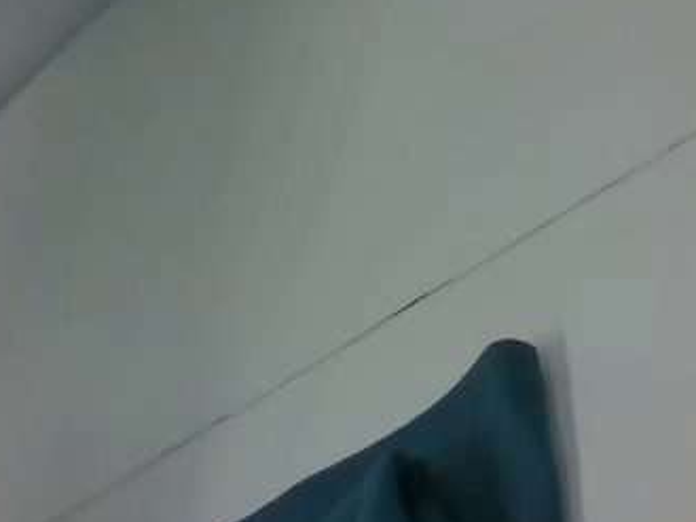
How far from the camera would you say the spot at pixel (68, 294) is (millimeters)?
768 mm.
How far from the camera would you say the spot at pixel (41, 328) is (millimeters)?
775 mm.
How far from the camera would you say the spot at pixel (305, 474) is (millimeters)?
466 mm.
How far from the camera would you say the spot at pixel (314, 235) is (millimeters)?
567 mm.
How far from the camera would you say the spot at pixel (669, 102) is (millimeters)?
429 mm.
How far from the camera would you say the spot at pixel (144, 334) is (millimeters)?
647 mm.
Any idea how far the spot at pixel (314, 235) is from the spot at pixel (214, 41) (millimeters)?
302 mm.
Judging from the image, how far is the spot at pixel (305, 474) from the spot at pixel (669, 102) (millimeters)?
180 mm.
